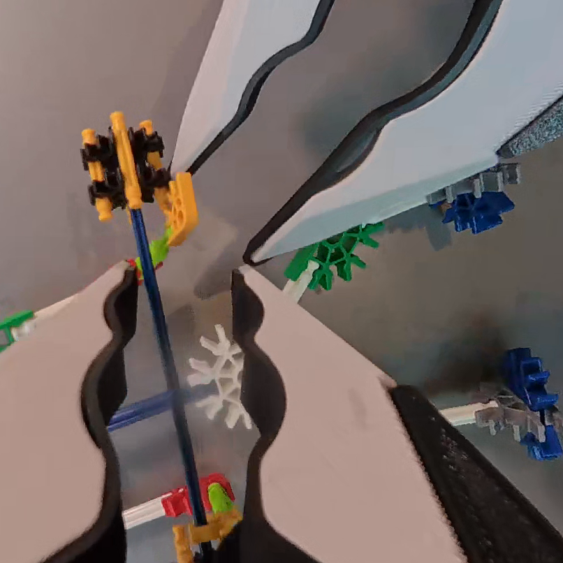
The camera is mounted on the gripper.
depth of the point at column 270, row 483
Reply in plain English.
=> Estimated at 76 mm.
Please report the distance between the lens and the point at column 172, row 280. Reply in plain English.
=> About 199 mm.
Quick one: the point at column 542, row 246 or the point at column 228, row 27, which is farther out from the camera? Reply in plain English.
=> The point at column 542, row 246 is farther.
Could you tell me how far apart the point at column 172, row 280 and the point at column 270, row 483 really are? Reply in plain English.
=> Roughly 132 mm.
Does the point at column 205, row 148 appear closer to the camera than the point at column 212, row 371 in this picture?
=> yep
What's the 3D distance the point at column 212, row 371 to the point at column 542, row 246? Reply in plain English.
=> Close to 134 mm.
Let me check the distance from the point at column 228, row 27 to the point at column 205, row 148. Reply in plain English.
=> Around 28 mm, point to point.
